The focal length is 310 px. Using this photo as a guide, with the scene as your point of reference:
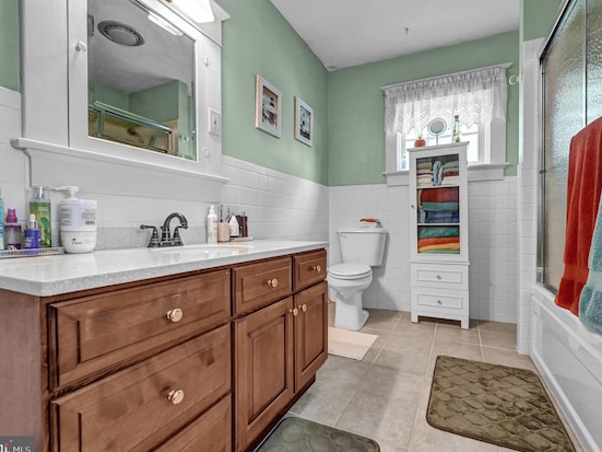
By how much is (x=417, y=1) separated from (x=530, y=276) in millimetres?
2169

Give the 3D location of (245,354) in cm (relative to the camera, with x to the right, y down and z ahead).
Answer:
(-19, 45, 108)

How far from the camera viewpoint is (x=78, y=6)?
1.16 m

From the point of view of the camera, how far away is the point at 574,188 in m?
1.23

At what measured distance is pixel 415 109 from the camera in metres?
3.01

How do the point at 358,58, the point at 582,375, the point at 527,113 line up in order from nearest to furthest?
the point at 582,375, the point at 527,113, the point at 358,58

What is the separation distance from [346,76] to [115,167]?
2.79 meters

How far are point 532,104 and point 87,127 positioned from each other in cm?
256

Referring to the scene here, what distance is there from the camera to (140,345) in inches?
28.8

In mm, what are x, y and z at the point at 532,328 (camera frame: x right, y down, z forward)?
(1517, 672, 1967)

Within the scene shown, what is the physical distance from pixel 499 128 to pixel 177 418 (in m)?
3.14

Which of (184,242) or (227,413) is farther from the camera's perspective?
(184,242)

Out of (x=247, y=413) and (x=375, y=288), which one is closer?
(x=247, y=413)

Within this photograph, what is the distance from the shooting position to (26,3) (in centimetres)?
102

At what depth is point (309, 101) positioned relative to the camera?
2982 millimetres

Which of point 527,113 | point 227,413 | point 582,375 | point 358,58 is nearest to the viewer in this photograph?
point 227,413

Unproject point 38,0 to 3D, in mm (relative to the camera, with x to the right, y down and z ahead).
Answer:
(-863, -742, 1045)

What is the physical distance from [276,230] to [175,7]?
148cm

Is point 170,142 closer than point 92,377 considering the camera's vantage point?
No

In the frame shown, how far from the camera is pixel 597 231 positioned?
976mm

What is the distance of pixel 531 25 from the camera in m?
2.04

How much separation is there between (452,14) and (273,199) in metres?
2.09

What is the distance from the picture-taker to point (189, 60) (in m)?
1.63
